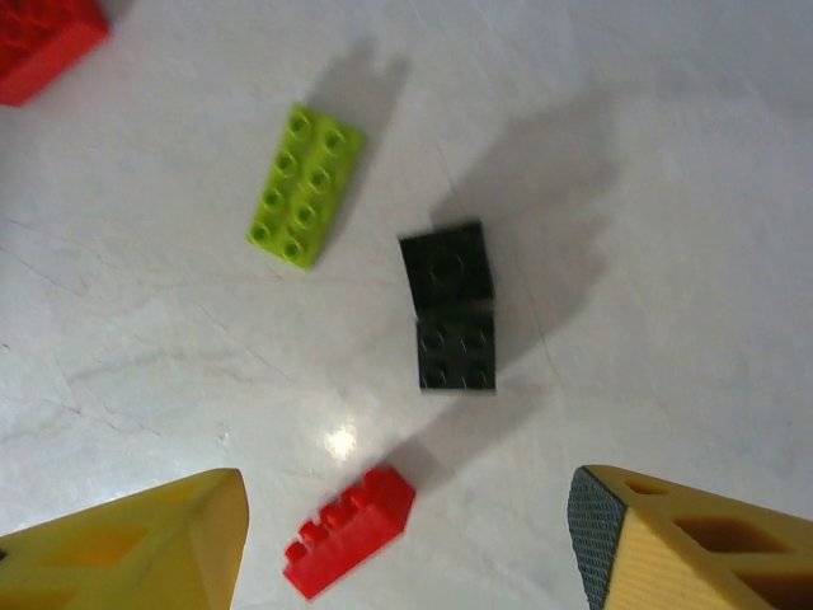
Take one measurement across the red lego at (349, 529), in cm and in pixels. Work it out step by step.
True size ≈ 7.0 cm
Edges: (288, 578), (408, 483)
Size in the image = √((408 - 288)² + (578 - 483)²) = 153 px
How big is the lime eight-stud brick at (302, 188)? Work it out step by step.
True size ≈ 6.2 cm
Edges: (276, 254), (331, 118)
Size in the image = √((331 - 276)² + (254 - 118)²) = 147 px
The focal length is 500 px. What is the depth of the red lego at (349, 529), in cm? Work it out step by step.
Distance from the camera = focal length · true size / size in the image = 500 · 7.0 / 153 = 22.9 cm
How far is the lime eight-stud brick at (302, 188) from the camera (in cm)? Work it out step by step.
Distance from the camera = focal length · true size / size in the image = 500 · 6.2 / 147 = 21.1 cm
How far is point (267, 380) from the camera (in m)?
0.24
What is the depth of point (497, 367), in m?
0.22
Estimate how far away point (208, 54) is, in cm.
21.6
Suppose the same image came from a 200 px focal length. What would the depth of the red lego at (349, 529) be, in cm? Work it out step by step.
Distance from the camera = focal length · true size / size in the image = 200 · 7.0 / 153 = 9.2 cm
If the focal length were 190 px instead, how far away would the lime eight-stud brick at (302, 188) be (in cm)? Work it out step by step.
Distance from the camera = focal length · true size / size in the image = 190 · 6.2 / 147 = 8.0 cm
